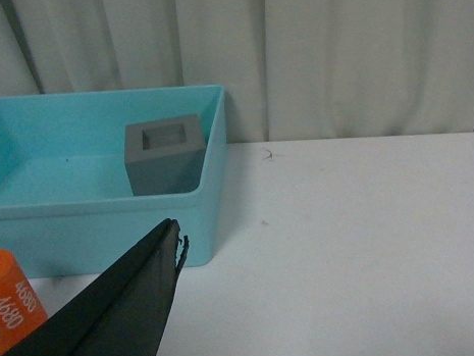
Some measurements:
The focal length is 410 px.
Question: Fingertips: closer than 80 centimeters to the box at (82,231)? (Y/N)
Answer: Y

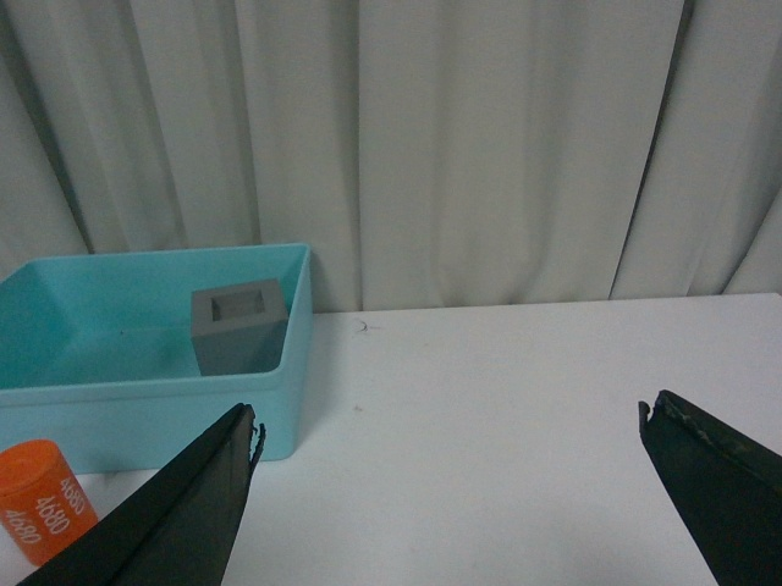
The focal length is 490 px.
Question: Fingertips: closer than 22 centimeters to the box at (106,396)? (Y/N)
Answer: N

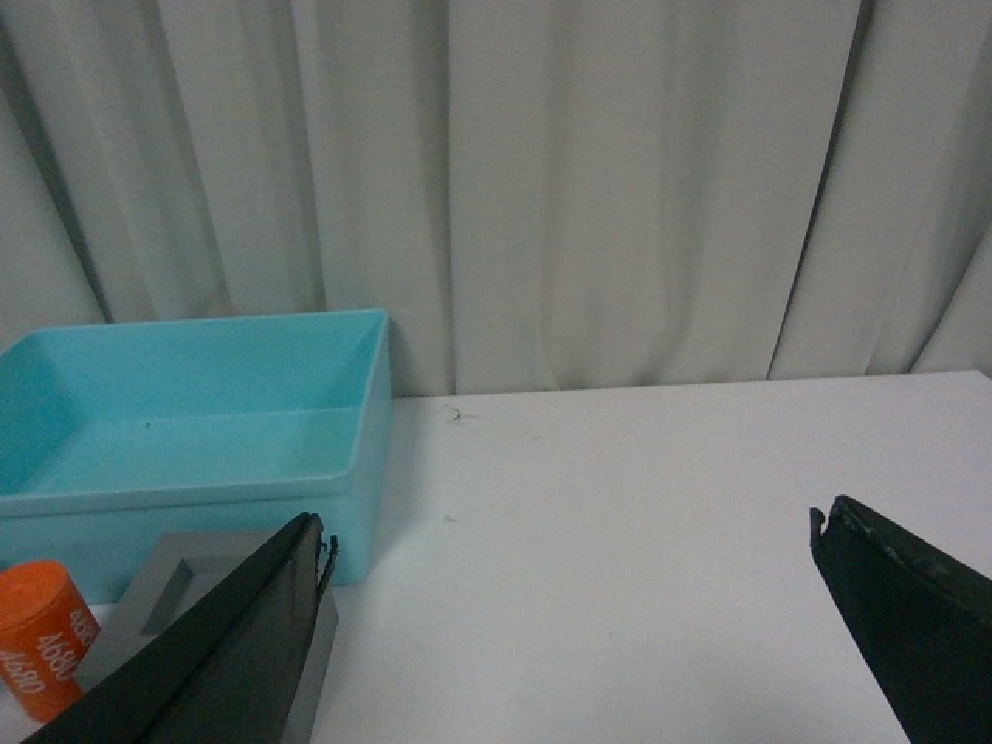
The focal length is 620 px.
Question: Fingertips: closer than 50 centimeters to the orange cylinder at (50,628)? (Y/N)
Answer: Y

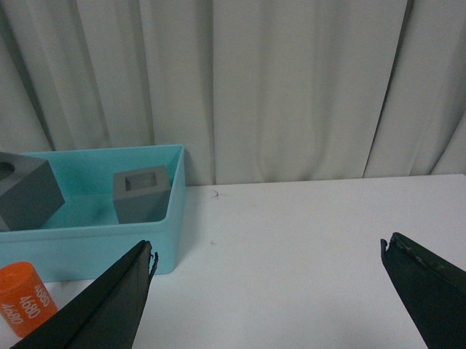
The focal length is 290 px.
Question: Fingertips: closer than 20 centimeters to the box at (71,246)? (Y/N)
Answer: N

